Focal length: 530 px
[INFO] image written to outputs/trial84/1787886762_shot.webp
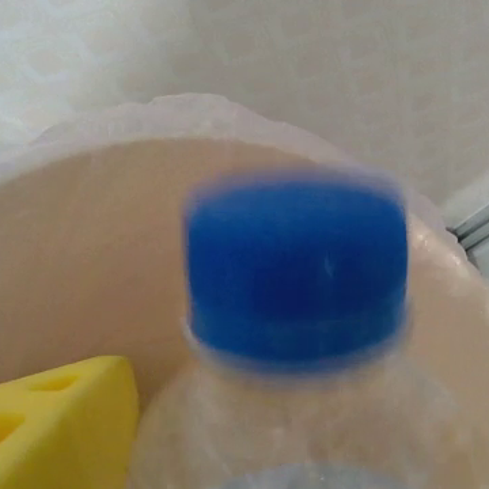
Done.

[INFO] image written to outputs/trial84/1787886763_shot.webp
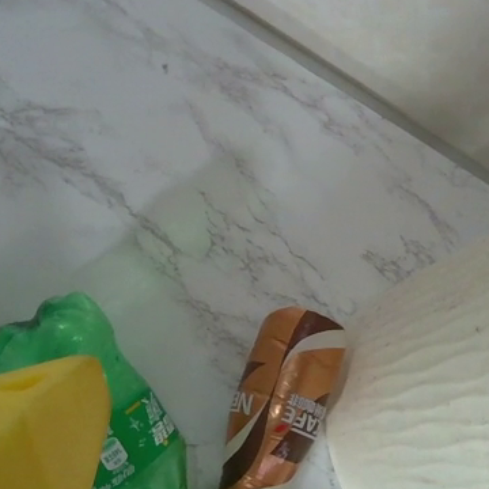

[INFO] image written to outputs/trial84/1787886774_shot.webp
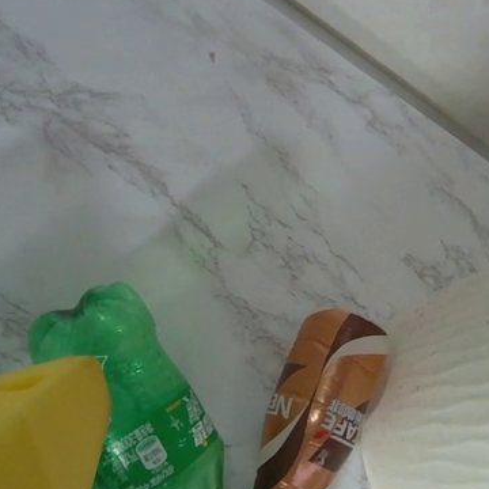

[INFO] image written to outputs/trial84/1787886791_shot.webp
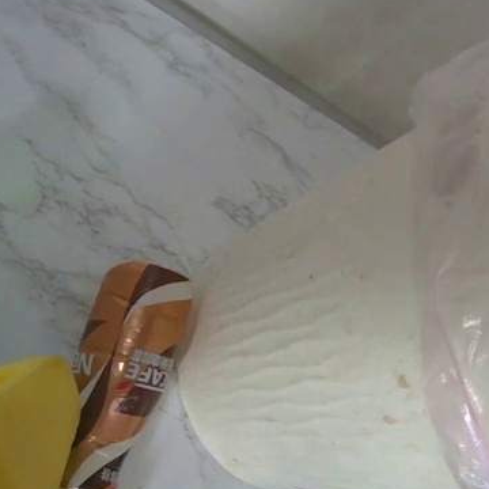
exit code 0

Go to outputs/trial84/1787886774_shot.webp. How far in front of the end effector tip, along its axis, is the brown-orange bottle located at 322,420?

0.141 meters along the approach axis.

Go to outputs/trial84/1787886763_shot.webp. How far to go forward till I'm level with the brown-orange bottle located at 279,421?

Roughly 0.147 meters ahead of the tips.

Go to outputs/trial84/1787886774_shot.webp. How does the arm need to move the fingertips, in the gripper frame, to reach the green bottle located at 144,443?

You'd move 0.084 meters left, 0.140 meters down and 0.095 meters forward.

